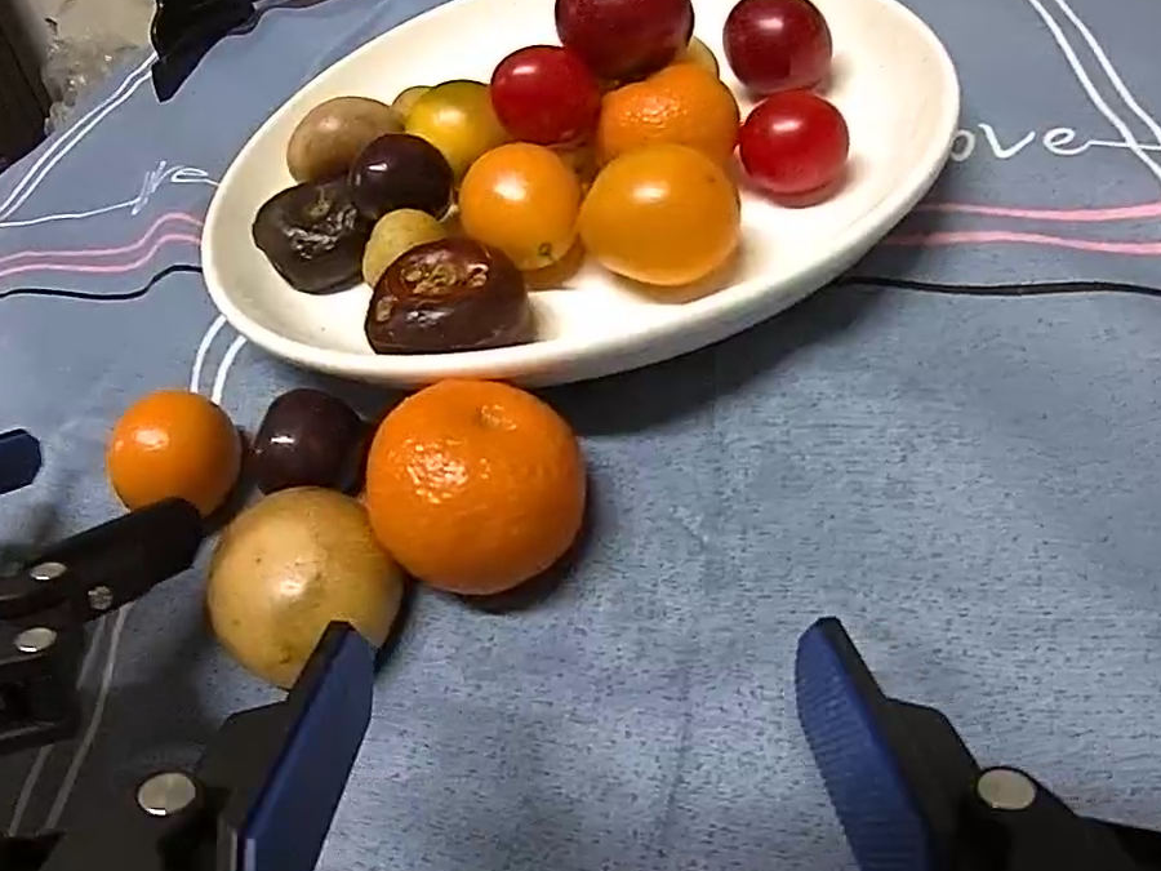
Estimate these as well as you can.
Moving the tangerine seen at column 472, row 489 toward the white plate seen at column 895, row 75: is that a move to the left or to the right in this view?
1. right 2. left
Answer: 1. right
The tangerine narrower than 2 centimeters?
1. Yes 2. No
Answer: 2. No
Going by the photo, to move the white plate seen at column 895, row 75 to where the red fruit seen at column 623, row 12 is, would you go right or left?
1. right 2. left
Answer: 2. left
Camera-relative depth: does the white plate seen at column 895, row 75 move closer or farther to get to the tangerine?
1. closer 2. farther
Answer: 1. closer
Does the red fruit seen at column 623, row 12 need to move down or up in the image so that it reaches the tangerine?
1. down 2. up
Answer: 1. down
